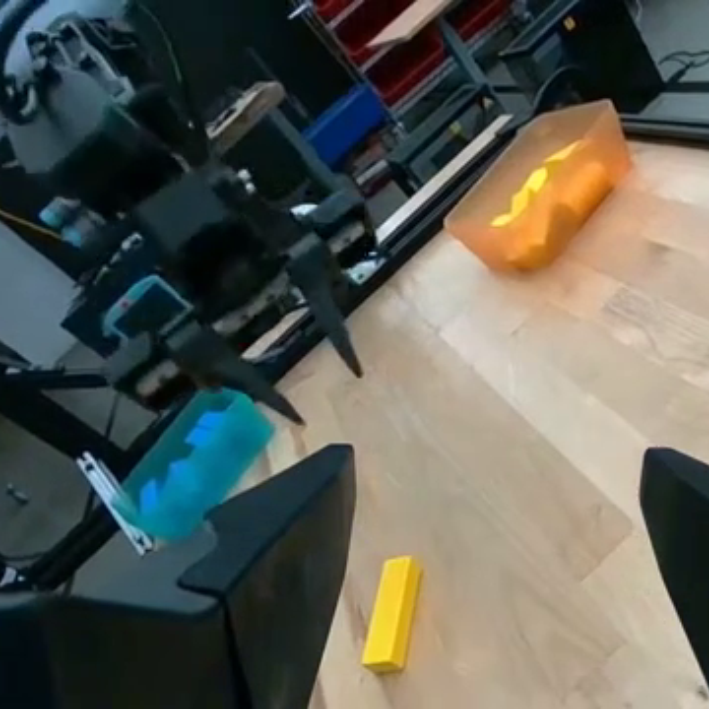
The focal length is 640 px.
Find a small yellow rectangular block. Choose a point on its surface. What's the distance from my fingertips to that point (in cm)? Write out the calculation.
Where the fingertips would meet: at (507, 465), depth ≈ 10.9 cm
Small yellow rectangular block: at (400, 570), depth ≈ 45.0 cm
Ahead = object depth − fingertip depth = 45.0 − 10.9 = 34.1 cm
Right of the fingertips ≈ -4.2 cm
Down from the fingertips ≈ 13.2 cm
Straight-line distance = √(ahead² + right² + down²) = √(34.1² + (-4.2)² + 13.2²) = 36.8 cm
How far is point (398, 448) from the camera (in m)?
0.580
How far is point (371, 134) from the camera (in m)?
3.886
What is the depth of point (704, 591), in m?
0.086
